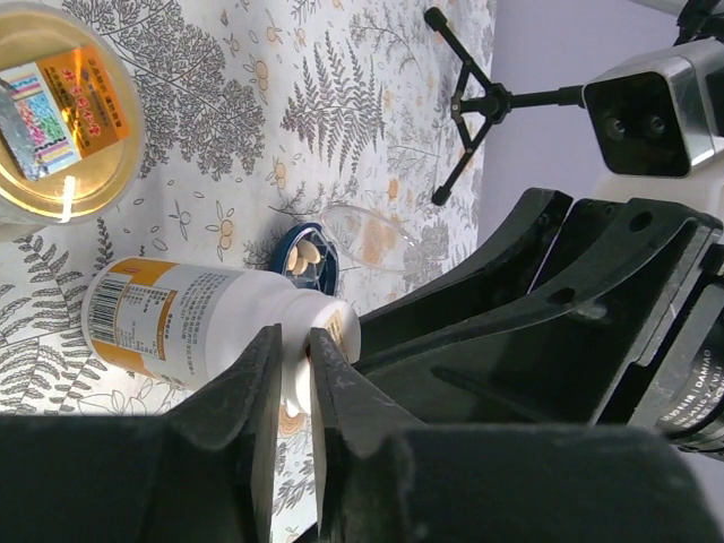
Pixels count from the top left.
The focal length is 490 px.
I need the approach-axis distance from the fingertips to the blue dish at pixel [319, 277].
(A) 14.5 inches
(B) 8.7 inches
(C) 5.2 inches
C
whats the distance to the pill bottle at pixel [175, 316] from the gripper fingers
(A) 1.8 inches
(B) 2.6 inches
A
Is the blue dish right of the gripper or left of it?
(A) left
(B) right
B
